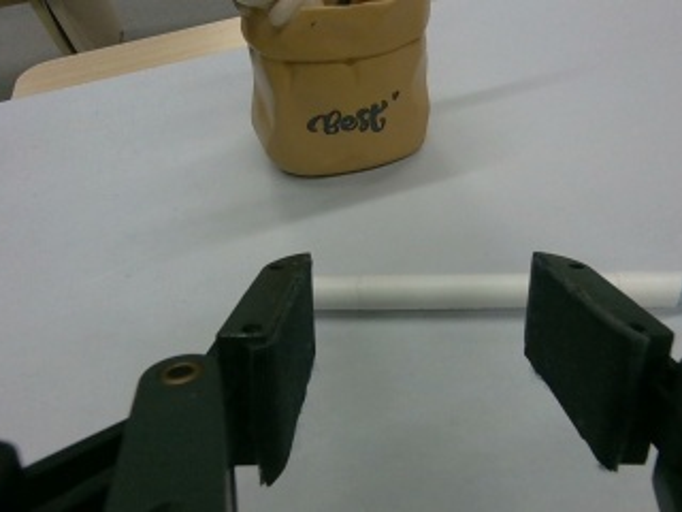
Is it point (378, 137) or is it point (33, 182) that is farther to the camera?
point (33, 182)

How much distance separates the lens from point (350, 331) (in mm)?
165

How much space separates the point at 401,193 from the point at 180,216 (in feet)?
0.33

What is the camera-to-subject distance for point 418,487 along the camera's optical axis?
0.426ft

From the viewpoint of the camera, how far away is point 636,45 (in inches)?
10.22

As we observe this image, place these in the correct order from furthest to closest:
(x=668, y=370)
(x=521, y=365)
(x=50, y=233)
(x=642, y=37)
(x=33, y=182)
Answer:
(x=642, y=37), (x=33, y=182), (x=50, y=233), (x=521, y=365), (x=668, y=370)

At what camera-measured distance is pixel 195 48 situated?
0.36 m

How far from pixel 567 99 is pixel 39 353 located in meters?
0.27

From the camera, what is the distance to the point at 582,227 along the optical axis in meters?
0.18

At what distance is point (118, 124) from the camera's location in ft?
0.87

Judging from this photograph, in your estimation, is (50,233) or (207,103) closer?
(50,233)

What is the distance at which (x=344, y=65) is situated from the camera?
17.1 cm

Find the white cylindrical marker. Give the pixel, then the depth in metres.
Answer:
(465, 289), 0.158 metres

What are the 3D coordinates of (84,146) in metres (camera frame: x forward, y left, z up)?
(0.257, 0.136, 0.059)

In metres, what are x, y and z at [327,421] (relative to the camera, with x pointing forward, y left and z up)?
(0.146, 0.004, -0.052)

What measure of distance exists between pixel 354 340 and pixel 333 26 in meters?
0.11

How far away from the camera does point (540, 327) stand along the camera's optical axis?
0.09m

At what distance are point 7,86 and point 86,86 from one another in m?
1.80
